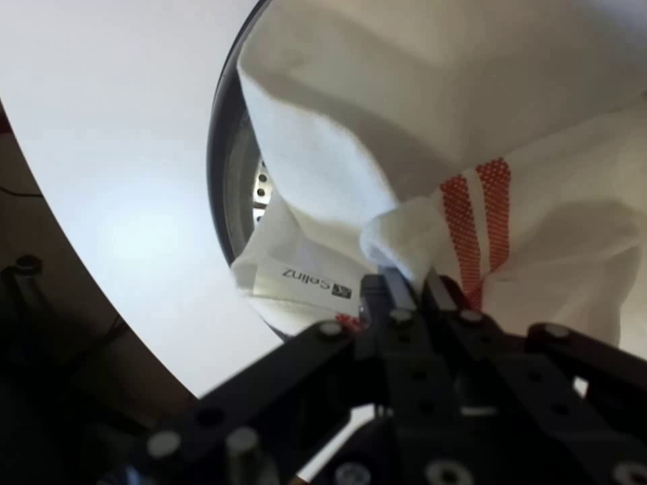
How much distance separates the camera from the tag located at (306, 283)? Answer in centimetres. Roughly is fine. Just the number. 21
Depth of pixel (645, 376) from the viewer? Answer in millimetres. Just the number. 107
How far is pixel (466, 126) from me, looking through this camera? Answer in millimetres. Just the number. 195
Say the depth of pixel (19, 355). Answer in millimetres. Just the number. 1624
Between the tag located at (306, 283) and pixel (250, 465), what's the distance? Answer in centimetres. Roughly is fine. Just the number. 12
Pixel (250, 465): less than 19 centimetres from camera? Yes
